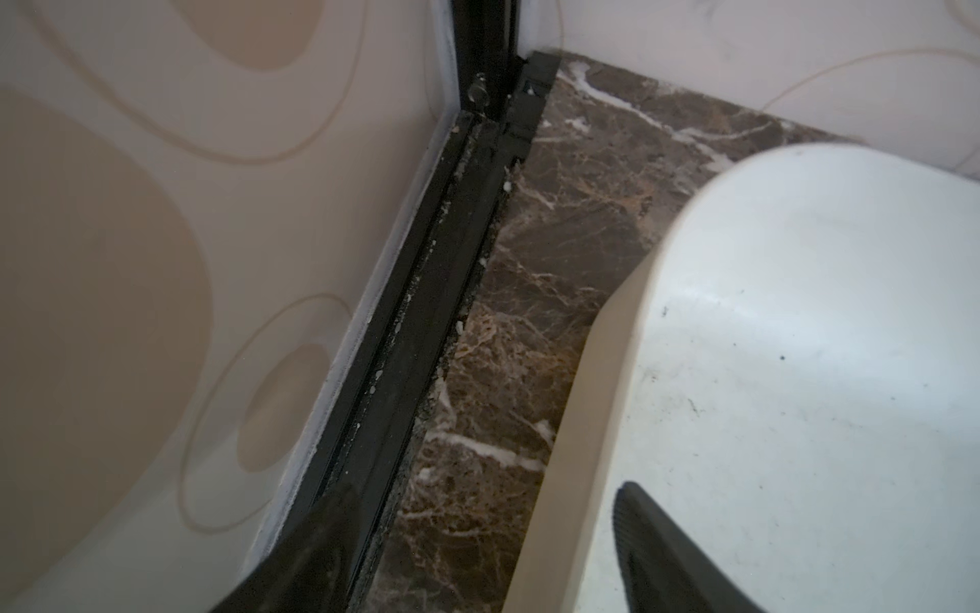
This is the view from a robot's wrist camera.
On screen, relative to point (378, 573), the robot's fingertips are higher.
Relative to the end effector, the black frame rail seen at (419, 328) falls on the left.
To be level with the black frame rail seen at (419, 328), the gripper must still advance 4.4 inches.
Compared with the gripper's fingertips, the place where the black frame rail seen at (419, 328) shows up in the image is higher.
